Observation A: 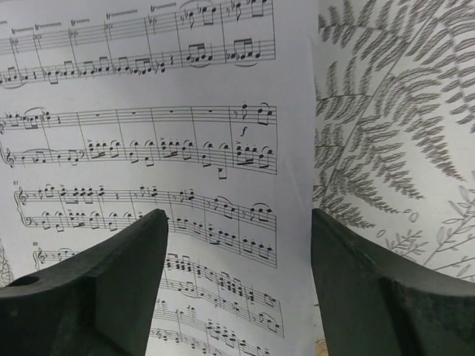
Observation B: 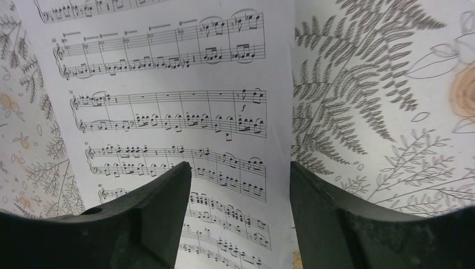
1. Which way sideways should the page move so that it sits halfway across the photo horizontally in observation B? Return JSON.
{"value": "right"}
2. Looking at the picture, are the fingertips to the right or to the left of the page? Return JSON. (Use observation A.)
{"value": "right"}
